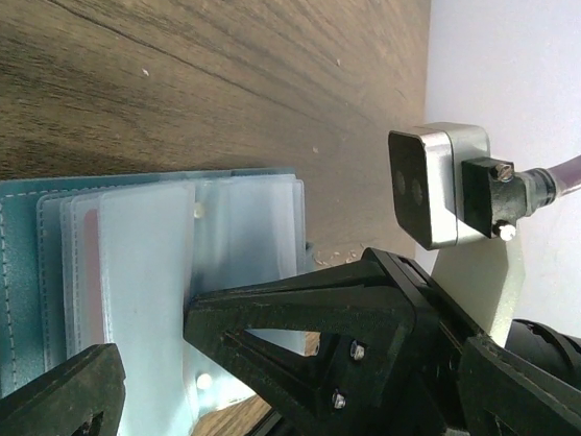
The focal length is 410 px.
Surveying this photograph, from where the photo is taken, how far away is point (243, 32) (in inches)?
7.39

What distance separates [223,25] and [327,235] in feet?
0.570

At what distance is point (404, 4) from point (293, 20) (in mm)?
335

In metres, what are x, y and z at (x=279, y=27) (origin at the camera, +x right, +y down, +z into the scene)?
(-0.006, -0.102, 0.218)

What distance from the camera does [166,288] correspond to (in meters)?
0.134

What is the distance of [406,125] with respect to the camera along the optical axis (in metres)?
0.560

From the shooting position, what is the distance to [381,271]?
0.566ft

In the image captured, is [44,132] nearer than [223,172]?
Yes

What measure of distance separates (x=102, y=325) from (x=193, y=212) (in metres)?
0.054

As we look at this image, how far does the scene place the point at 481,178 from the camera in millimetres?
125

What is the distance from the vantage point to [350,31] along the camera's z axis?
1.070ft

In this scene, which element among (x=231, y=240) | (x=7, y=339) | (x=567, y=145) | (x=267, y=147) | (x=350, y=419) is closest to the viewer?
(x=7, y=339)

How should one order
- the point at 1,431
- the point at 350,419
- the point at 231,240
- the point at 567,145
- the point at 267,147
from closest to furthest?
the point at 1,431, the point at 350,419, the point at 231,240, the point at 267,147, the point at 567,145

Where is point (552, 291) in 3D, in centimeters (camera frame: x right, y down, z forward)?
(43.3, 12.2, 67.1)

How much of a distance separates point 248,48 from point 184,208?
9.3 cm

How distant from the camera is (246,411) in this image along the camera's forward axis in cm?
21.6

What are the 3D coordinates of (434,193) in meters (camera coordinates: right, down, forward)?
(0.048, -0.008, 0.137)

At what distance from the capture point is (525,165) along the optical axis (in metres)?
0.673

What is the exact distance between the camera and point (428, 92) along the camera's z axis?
731 millimetres

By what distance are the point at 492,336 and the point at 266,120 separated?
0.143m

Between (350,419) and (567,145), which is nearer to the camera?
(350,419)

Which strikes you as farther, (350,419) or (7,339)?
(350,419)

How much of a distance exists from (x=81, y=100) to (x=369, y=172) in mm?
322
